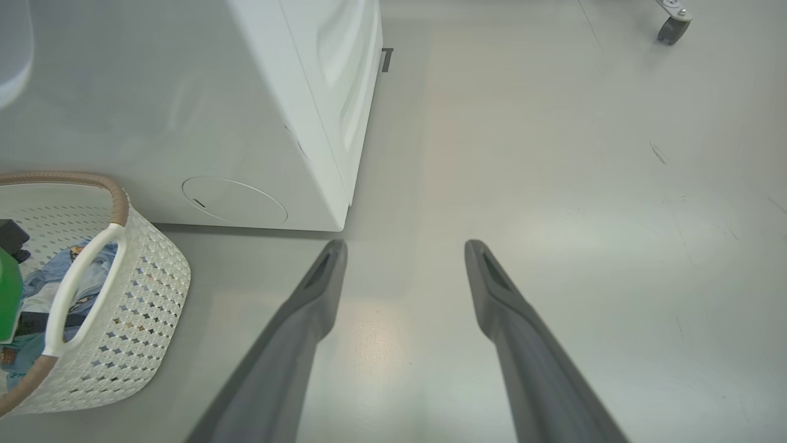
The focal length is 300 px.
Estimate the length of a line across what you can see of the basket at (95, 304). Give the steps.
True size ≈ 22.3 cm
Edges: (95, 175), (95, 407)
Apparent size = 407 − 175 = 232 px
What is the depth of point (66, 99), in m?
0.21
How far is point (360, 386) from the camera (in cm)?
31.2
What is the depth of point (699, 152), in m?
0.45
